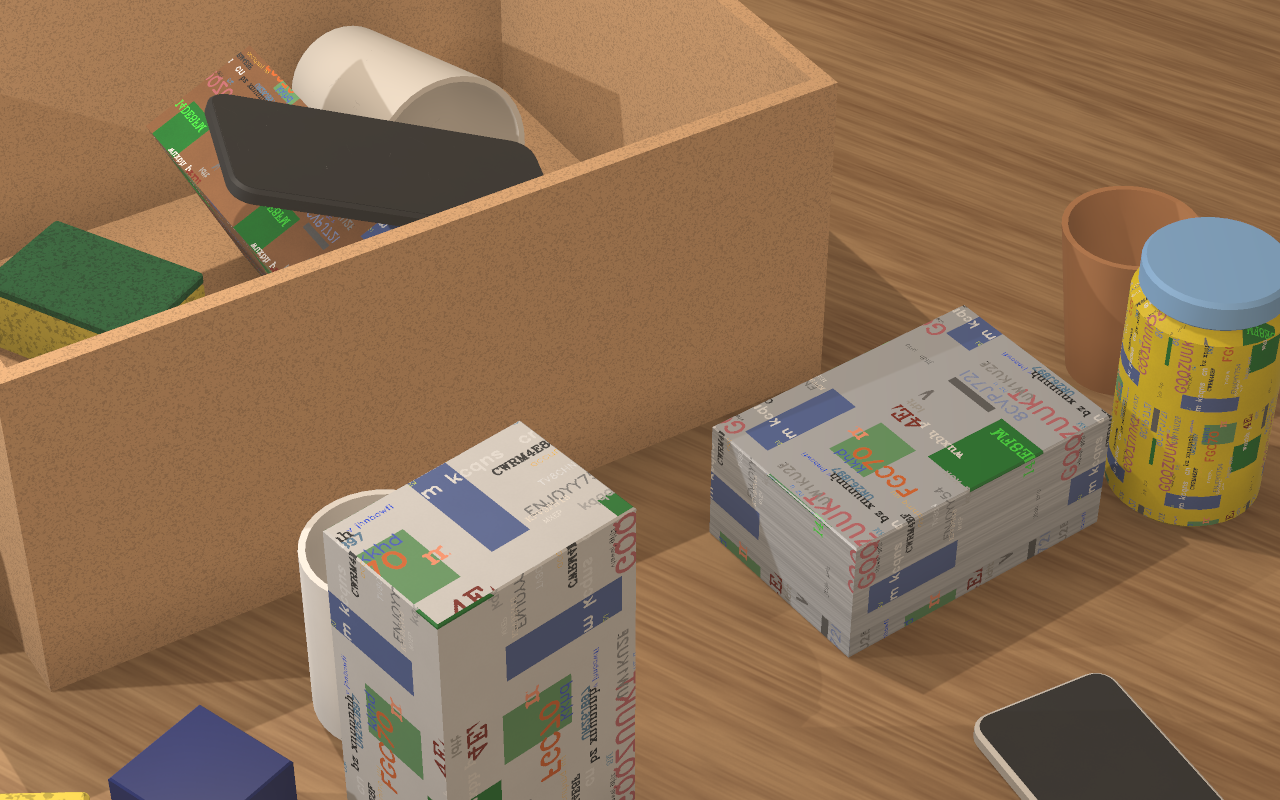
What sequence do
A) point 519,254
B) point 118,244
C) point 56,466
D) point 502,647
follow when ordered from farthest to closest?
point 118,244 > point 519,254 > point 56,466 > point 502,647

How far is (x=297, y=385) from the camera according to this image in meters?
1.19

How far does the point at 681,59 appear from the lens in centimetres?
136.8

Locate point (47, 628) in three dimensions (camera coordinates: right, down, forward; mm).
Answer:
(-248, 96, 1189)

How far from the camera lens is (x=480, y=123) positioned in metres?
1.44

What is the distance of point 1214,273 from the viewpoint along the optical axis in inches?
48.23

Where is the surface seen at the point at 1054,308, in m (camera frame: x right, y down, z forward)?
(0.207, -0.046, 1.416)

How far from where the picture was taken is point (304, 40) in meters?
1.47

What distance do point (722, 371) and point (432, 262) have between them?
0.19 metres

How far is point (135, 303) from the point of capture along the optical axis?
1.35m

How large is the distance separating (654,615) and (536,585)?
227mm

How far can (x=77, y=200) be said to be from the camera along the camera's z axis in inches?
56.81

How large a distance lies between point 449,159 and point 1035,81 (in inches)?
16.38

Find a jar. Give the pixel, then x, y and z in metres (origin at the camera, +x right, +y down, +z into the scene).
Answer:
(1197,373), at (0.241, -0.011, 1.229)

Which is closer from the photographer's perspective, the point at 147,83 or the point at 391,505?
the point at 391,505

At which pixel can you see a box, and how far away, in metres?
(906, 477), 1.222 metres

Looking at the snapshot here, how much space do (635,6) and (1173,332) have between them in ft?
1.08

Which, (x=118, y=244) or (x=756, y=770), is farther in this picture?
(x=118, y=244)

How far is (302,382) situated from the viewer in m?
1.19
